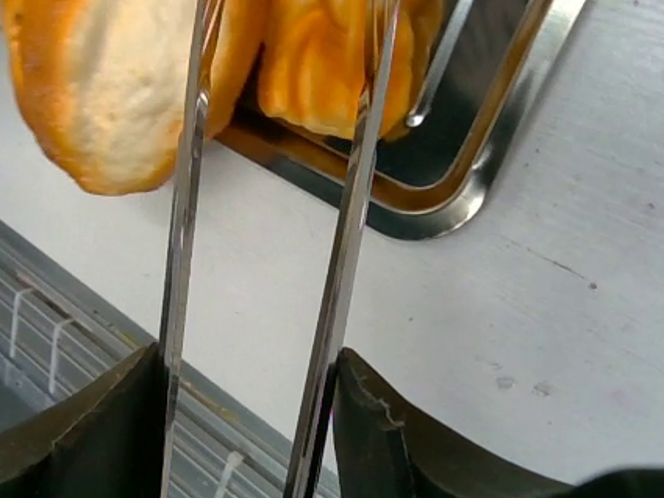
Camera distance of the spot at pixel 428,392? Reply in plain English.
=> I'd say 28.4 cm.
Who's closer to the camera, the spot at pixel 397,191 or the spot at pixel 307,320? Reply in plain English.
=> The spot at pixel 397,191 sits closer.
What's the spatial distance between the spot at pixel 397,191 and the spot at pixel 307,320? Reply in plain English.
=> It comes to 8.5 cm.
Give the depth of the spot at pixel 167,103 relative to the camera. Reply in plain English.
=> Approximately 23.9 cm.
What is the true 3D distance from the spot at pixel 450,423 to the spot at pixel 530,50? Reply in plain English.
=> My estimate is 16.0 cm.
